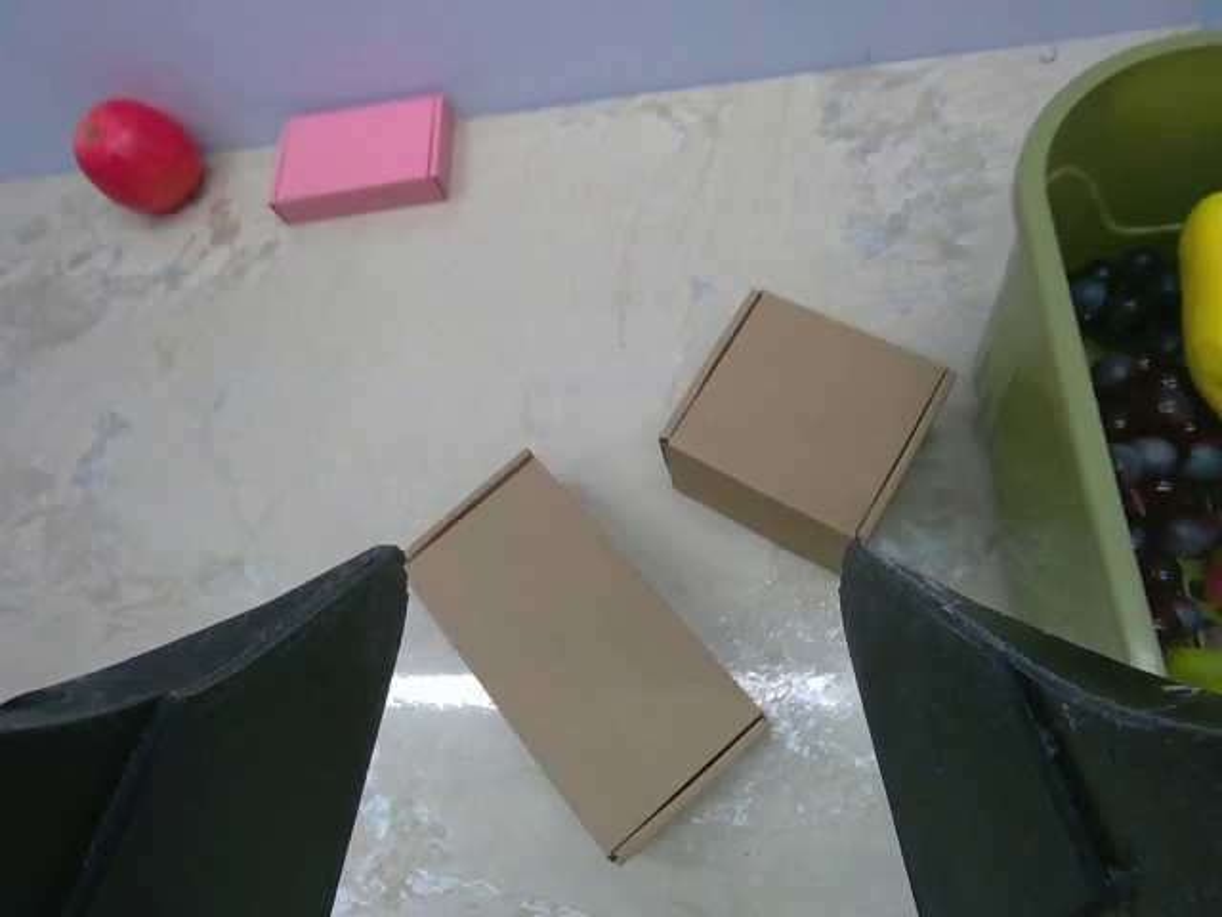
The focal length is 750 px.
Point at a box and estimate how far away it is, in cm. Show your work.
Pixel: (621, 705)
Edge pixels: (450, 515), (693, 795)
Size in the image = √((693 − 450)² + (795 − 515)²) = 371 px
Actual size ≈ 18.1 cm
Depth = focal length × actual size ÷ size in the image = 750 × 18.1 ÷ 371 = 36.6 cm
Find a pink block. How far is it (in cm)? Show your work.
Pixel: (371, 157)
Edge pixels: (278, 172), (452, 145)
Size in the image = √((452 − 278)² + (172 − 145)²) = 176 px
Actual size ≈ 13.0 cm
Depth = focal length × actual size ÷ size in the image = 750 × 13.0 ÷ 176 = 55.4 cm
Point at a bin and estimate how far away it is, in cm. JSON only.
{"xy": [1121, 151], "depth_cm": 32.6}
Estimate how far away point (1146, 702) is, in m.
0.07
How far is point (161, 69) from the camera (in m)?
0.54
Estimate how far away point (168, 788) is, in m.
0.07
